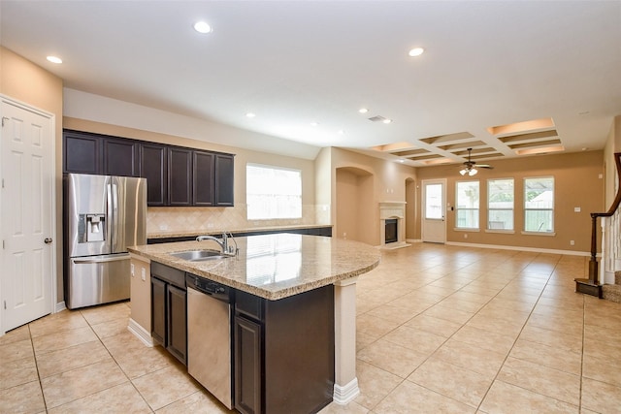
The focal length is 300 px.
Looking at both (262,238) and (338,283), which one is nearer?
(338,283)

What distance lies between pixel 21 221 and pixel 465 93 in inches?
212

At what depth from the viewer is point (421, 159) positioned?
964 cm

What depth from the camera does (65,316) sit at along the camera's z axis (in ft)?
11.5

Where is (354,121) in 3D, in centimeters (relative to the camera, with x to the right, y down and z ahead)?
(77, -149, 532)

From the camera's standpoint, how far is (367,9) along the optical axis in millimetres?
2303

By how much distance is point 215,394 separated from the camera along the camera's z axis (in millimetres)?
1933

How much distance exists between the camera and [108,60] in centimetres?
315

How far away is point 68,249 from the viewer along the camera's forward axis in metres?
3.70

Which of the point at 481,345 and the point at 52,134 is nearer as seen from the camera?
the point at 481,345

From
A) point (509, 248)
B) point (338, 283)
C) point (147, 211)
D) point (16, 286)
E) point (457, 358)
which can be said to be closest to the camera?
point (338, 283)

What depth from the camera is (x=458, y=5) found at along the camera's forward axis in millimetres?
2250

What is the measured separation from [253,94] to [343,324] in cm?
322

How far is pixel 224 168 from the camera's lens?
18.3 ft

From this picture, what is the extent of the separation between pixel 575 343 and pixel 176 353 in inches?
140

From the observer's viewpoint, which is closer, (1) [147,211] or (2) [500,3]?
(2) [500,3]

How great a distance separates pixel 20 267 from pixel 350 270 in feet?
11.6

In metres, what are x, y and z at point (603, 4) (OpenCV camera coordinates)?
(2.15, -1.49, 2.24)

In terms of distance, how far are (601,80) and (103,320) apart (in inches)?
250

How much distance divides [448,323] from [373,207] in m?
5.73

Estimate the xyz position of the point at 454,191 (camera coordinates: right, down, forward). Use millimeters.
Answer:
(4818, -519, 10172)

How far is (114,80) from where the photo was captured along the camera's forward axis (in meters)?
3.64

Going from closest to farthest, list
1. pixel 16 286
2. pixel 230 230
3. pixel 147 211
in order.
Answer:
pixel 16 286 → pixel 147 211 → pixel 230 230
